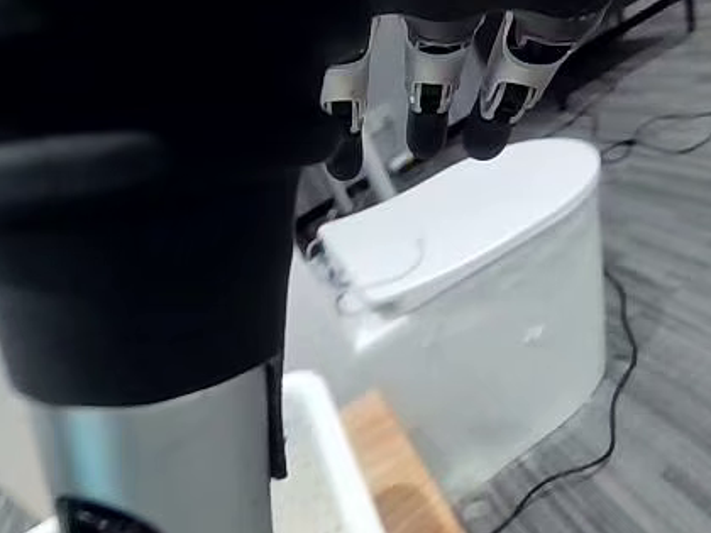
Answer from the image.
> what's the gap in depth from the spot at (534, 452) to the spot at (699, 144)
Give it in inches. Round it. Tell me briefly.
Something like 21 inches.
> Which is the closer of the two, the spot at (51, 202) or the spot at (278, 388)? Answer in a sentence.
Pretty sure it's the spot at (51, 202).
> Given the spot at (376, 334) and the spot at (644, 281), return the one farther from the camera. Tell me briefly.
Looks like the spot at (644, 281).
